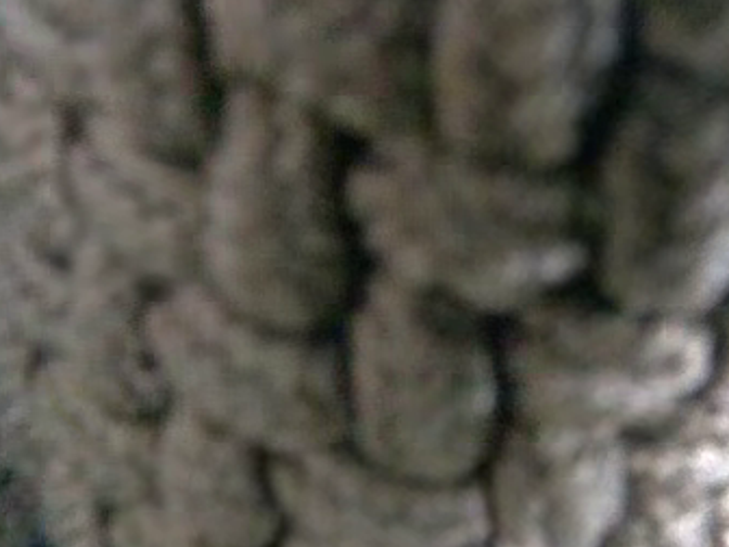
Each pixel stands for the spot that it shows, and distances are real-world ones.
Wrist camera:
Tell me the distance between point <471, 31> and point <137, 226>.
22 millimetres
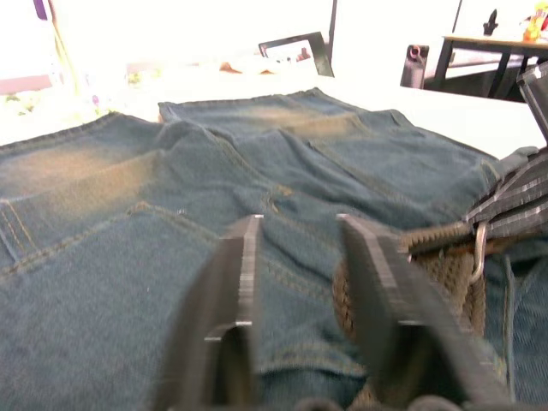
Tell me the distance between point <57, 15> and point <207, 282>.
426 millimetres
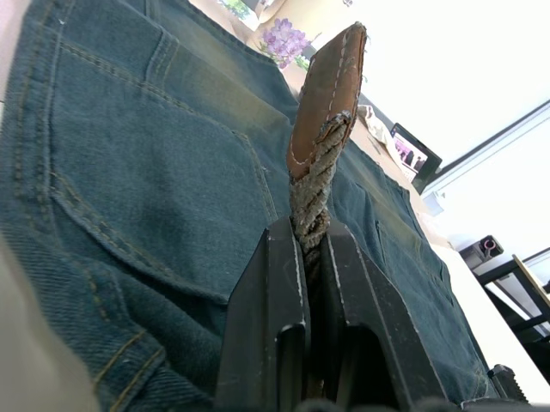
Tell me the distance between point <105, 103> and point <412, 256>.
374 millimetres
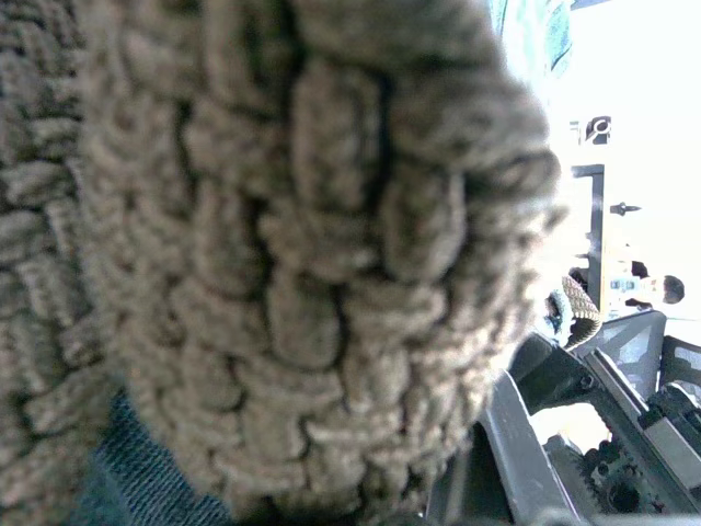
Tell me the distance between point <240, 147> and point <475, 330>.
34 millimetres
